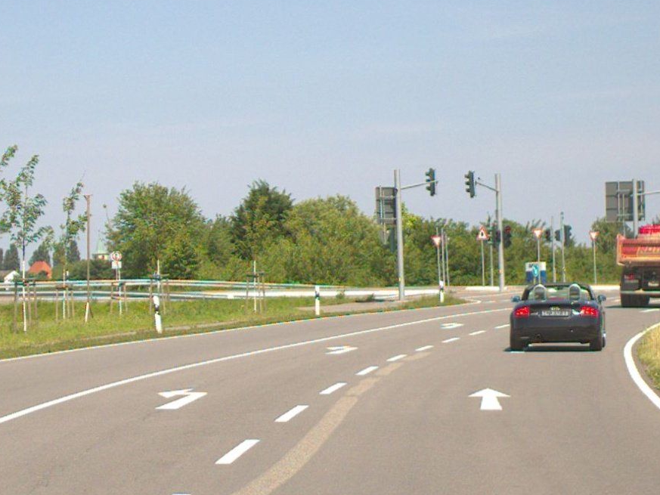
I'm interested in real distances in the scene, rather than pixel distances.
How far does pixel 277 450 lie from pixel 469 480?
322cm

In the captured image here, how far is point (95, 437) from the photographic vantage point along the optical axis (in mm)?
23013

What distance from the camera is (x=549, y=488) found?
58.5 feet

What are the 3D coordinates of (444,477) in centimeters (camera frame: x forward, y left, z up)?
(1875, -82, -165)

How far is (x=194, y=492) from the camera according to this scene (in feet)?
57.2

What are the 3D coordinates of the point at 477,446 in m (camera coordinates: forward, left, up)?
(21.93, -1.25, -1.67)

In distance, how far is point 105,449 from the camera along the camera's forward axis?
2156cm

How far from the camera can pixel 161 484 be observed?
18.2 meters

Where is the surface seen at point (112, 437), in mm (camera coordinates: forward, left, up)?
(23068, 1942, -1694)

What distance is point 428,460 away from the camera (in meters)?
20.1

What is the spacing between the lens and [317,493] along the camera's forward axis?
17327 millimetres

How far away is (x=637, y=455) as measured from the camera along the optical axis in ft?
68.7

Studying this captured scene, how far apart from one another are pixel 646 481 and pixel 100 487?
12.8 ft

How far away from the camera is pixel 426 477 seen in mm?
18849
